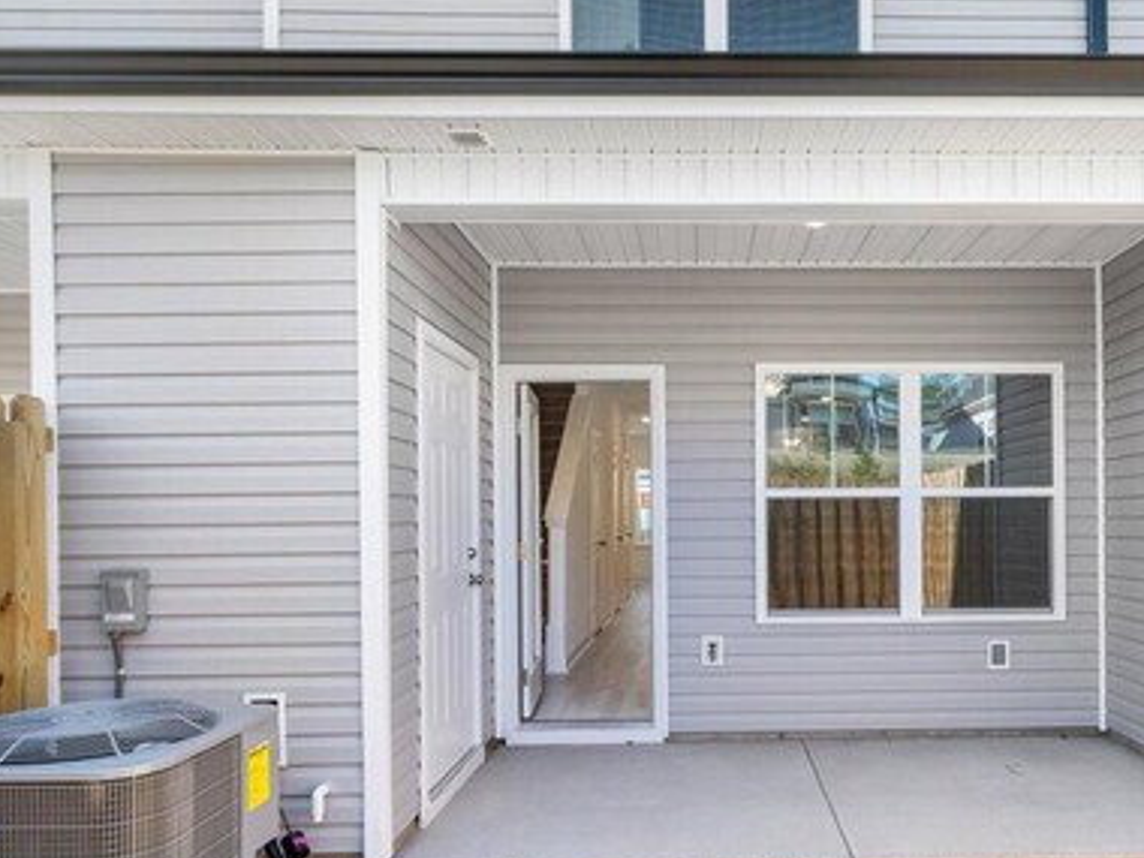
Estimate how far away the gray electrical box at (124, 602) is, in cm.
369.9
